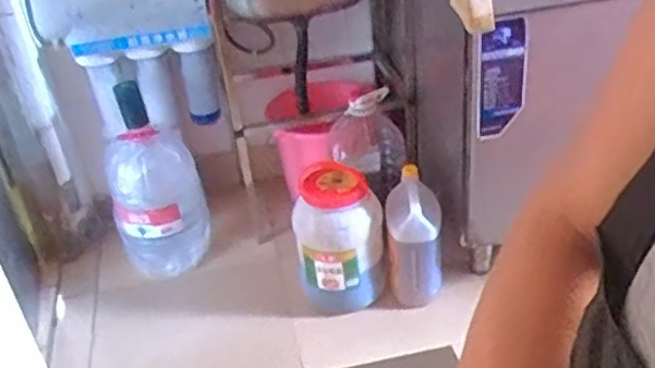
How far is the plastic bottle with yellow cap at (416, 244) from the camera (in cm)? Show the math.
Opposite edges: (409, 163), (420, 308)
Physical size ~ 35.6 cm
Size in the image = sqrt((420 - 409)**2 + (308 - 163)**2) = 145 px
Focal length ~ 750 px
Depth = focal length * physical size / size in the image = 750 * 35.6 / 145 = 184.1 cm
